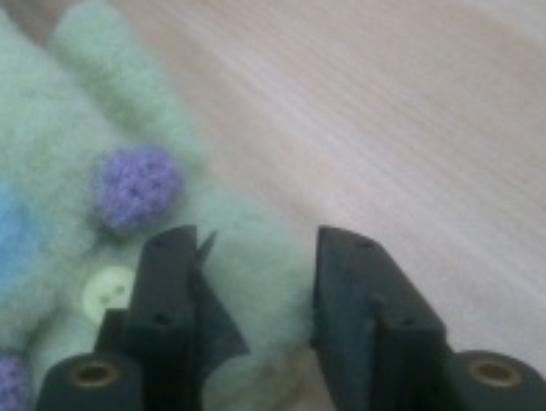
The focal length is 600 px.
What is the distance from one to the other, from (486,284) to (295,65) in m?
0.073

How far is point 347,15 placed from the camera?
165mm

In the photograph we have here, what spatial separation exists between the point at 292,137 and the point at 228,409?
2.87 inches

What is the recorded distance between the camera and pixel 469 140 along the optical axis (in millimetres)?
142

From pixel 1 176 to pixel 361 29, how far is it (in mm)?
100

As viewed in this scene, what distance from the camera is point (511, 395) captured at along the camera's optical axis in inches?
2.53

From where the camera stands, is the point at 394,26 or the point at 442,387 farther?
the point at 394,26

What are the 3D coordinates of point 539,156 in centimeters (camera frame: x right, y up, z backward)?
(5.7, 1.0, -13.7)

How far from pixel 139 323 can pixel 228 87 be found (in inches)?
4.12

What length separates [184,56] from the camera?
169 mm

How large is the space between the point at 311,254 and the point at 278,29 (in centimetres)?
6.7

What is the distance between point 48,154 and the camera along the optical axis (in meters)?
0.095

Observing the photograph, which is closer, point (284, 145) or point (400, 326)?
point (400, 326)

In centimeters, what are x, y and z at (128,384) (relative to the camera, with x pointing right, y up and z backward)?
(-1.5, -1.9, -6.0)

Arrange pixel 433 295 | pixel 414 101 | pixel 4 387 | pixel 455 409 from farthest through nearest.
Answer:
pixel 414 101
pixel 433 295
pixel 4 387
pixel 455 409

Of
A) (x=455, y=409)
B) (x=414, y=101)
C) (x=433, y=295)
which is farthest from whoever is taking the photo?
(x=414, y=101)

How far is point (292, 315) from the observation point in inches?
3.75

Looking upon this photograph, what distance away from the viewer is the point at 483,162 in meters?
0.139

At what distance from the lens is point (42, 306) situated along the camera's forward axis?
3.57 inches

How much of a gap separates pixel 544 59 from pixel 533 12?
14 millimetres

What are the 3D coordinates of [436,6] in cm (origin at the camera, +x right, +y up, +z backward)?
(4.1, 5.0, -16.1)

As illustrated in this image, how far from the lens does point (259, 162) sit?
0.149 metres

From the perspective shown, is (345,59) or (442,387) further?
(345,59)
